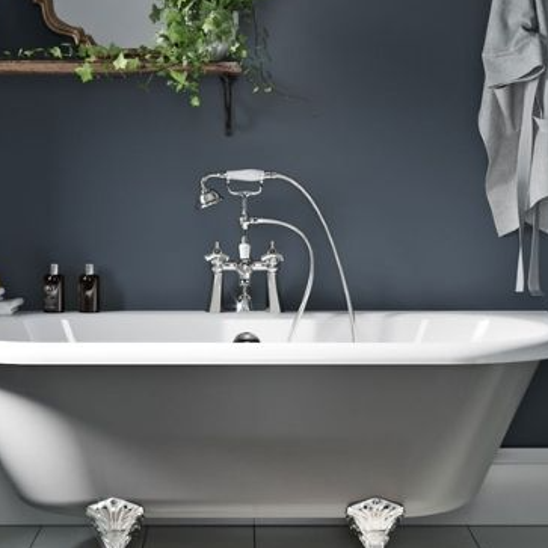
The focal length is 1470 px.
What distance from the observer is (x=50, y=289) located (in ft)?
13.7

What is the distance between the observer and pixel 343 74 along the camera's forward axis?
428cm

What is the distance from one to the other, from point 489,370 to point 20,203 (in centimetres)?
152

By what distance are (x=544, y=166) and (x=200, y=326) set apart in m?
1.06

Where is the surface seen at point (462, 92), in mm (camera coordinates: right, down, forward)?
(550, -528, 4294)

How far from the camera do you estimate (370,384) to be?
139 inches

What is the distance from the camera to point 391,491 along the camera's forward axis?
3.70 meters

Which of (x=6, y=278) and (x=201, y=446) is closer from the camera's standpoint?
(x=201, y=446)

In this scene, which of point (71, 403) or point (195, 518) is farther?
point (195, 518)

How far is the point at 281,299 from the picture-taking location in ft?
14.1

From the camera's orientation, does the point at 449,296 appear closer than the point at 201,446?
No

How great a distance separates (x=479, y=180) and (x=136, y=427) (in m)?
1.36

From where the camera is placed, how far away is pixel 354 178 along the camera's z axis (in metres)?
4.30

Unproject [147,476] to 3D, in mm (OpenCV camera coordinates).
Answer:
(-315, 503, 3636)

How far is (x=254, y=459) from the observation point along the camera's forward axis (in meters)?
3.62

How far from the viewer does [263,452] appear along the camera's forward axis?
3609 millimetres

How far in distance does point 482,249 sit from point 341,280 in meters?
0.42

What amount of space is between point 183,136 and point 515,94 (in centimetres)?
96

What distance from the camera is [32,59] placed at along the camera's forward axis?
4.24 meters

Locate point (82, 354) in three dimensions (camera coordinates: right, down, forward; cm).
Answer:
(-45, 19, 344)

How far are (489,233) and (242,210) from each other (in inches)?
28.6
